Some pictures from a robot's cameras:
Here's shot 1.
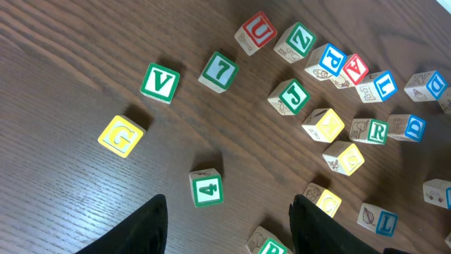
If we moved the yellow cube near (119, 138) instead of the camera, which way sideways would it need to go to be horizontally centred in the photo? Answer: right
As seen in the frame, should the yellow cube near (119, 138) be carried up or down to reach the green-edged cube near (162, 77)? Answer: up
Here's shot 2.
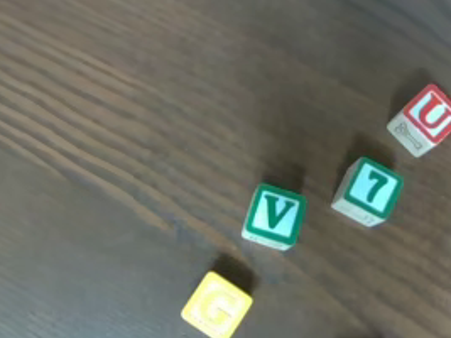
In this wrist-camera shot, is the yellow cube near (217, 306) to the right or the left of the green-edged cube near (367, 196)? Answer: left
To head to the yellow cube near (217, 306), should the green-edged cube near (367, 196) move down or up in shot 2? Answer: down
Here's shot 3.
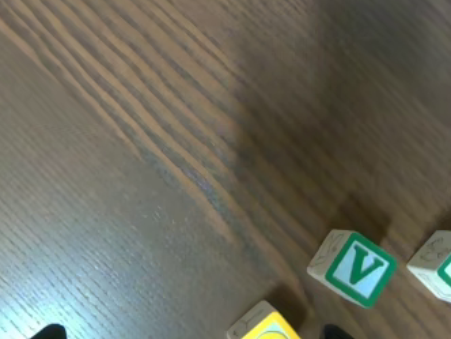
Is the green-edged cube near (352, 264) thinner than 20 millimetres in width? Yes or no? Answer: no
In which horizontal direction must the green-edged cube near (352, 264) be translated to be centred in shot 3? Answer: left
